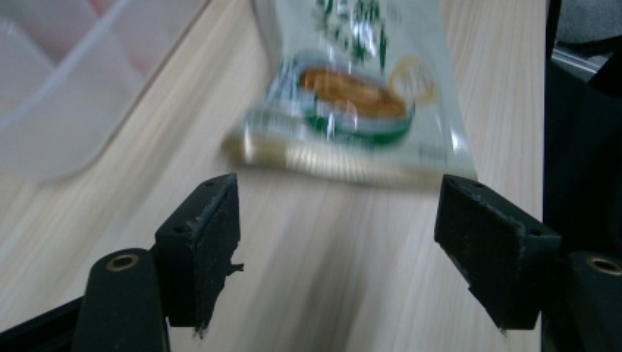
Input: 8 centimetres — is the point at [305, 44] closer than that to the camera? Write 1 for yes and 0 for no.
Output: 0
Input: 7 centimetres — is the point at [46, 107] closer than that to the camera? Write 1 for yes and 0 for no.
Output: 0
Input: 25 centimetres — is the point at [125, 126] closer than that to the camera? Write 1 for yes and 0 for no.
Output: 1
Input: 39 centimetres — is the point at [615, 150] closer than that to the camera? Write 1 for yes and 0 for no.
Output: 1
Input: 9 centimetres — is the point at [427, 308] closer than that to the camera? Write 1 for yes and 0 for no.
Output: 0
